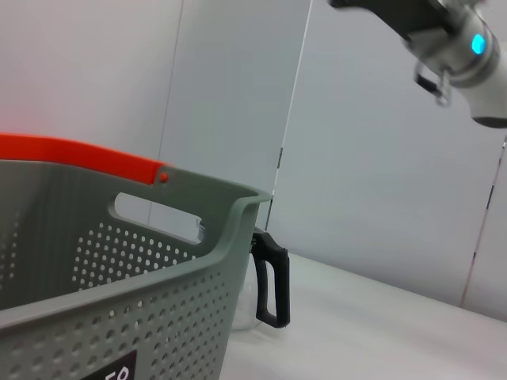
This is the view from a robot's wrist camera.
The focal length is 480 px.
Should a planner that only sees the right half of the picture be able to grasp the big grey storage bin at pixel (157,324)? No.
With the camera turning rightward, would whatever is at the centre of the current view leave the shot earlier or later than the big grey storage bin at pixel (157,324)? Later.
